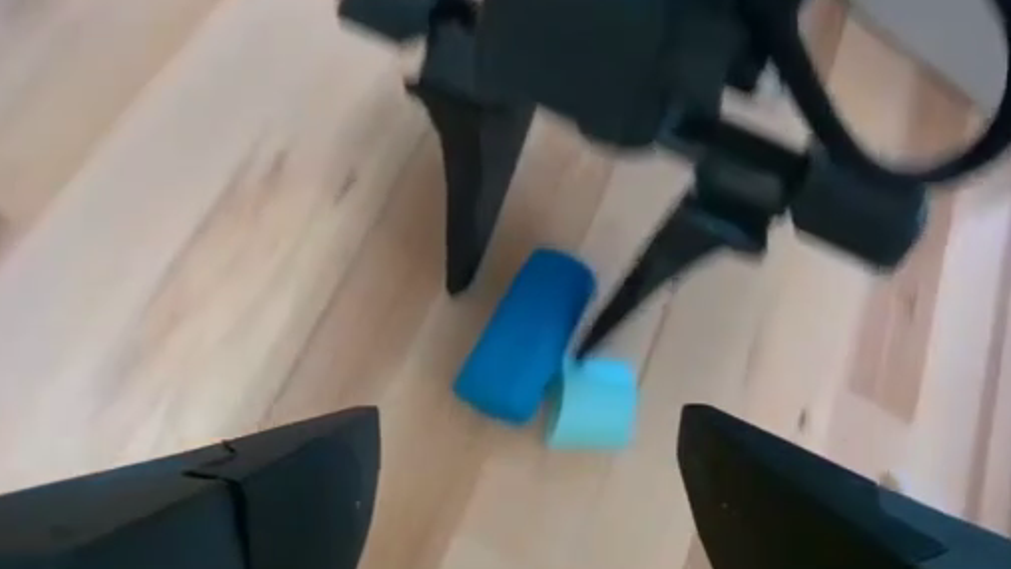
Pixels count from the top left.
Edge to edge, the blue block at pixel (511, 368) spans 28mm.
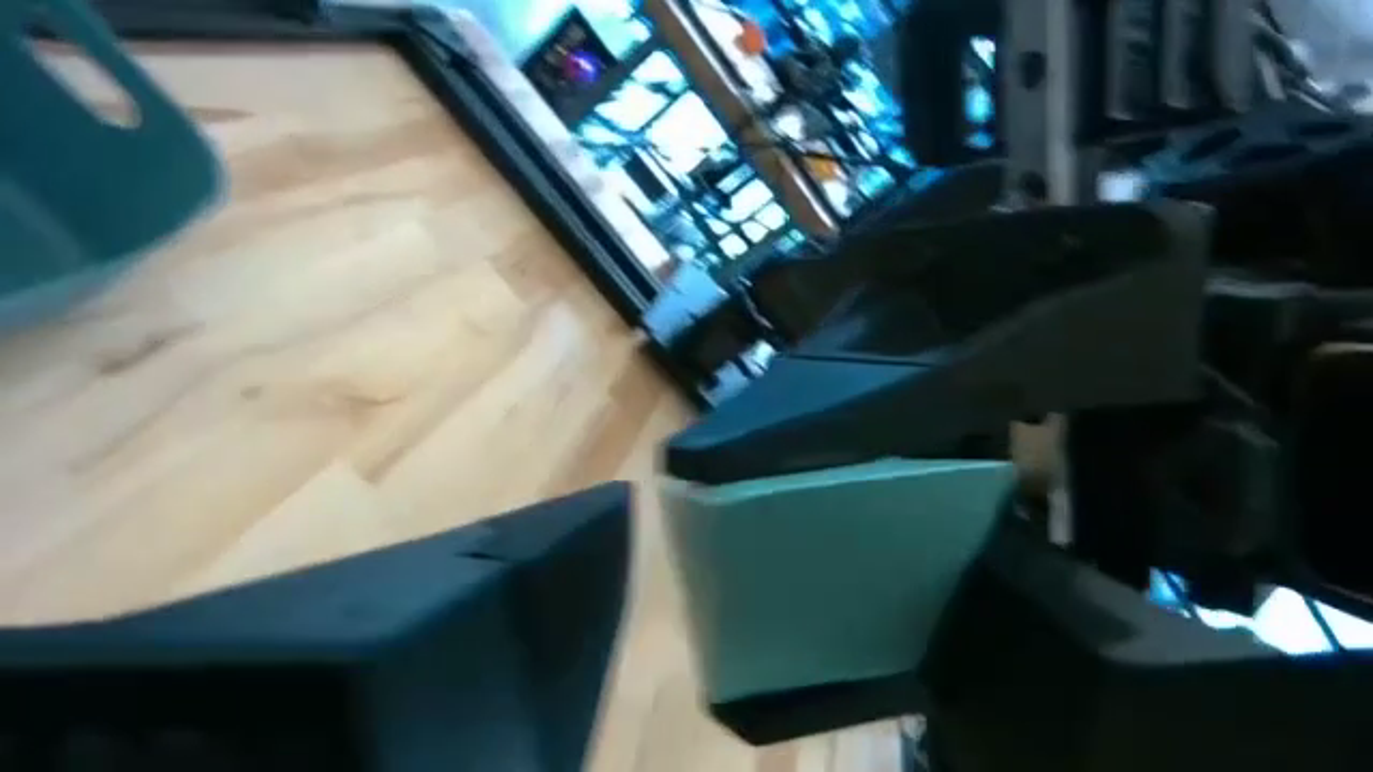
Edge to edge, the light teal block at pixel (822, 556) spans 34mm.
